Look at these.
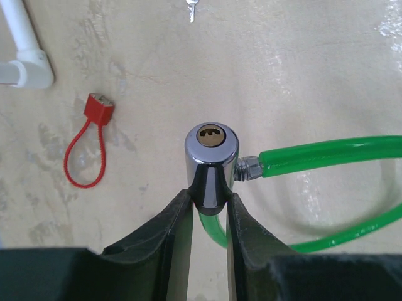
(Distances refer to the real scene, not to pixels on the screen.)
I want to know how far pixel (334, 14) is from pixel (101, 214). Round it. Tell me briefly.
About 0.40 m apart.

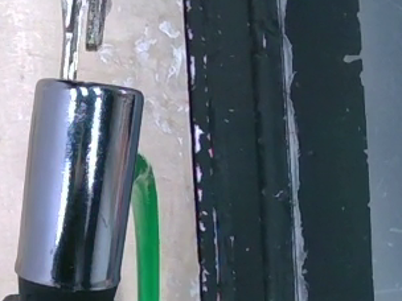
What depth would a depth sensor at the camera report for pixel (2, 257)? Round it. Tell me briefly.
Depth: 0.35 m.

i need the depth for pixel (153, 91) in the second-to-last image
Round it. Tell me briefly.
0.35 m or so.

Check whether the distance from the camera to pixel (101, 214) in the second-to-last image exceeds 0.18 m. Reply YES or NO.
YES.

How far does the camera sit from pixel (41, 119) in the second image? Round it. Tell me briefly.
About 0.11 m.

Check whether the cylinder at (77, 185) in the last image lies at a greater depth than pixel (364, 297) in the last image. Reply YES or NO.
NO.

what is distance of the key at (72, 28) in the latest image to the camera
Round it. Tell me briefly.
0.11 m.

